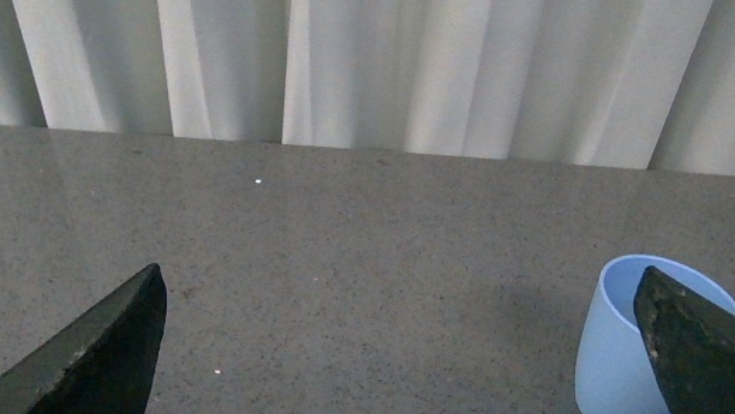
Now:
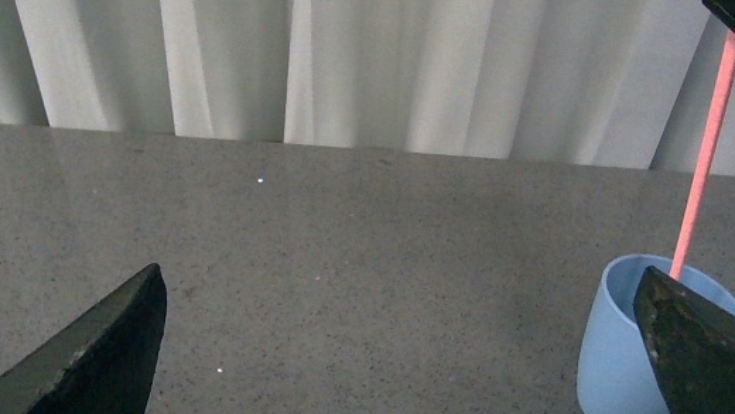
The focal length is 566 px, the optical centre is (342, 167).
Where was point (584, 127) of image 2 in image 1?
[582, 127]
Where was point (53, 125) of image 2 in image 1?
[51, 126]
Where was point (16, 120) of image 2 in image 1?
[14, 122]
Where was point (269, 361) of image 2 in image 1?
[267, 362]
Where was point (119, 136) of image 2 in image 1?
[117, 137]
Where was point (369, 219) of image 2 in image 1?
[367, 220]
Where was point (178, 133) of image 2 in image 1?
[176, 134]
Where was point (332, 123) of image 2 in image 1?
[331, 124]
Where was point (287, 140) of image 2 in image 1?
[285, 141]
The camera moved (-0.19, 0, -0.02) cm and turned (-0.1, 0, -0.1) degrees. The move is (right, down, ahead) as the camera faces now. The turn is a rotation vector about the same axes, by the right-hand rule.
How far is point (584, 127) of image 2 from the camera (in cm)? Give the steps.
In image 1: (582, 127)
Lens distortion: small
Corrected for the turn = (582, 127) rotated by (0.1, 0, 0.1) degrees = (582, 126)
Shift in x = 582 - 584 = -2 px, too small to triangulate
Depth ≈ 64.5 cm
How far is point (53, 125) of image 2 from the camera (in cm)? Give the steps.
In image 1: (51, 126)
Lens distortion: small
Corrected for the turn = (51, 126) rotated by (0.1, 0, 0.1) degrees = (51, 124)
Shift in x = 51 - 53 = -2 px, too small to triangulate
Depth ≈ 69.6 cm
